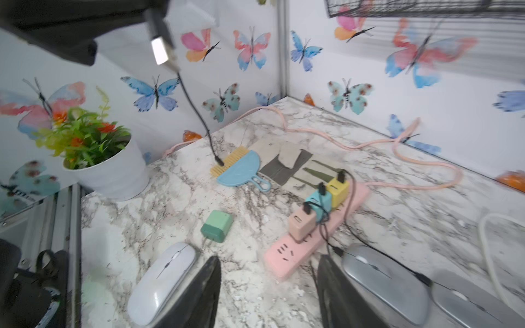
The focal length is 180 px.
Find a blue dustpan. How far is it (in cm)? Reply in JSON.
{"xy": [241, 173], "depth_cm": 44.7}
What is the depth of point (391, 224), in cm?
33.0
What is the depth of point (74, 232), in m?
0.382
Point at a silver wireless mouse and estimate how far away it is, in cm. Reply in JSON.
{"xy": [378, 274], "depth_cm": 25.9}
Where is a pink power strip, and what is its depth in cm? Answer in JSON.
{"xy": [287, 253], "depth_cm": 28.7}
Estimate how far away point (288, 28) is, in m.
0.639
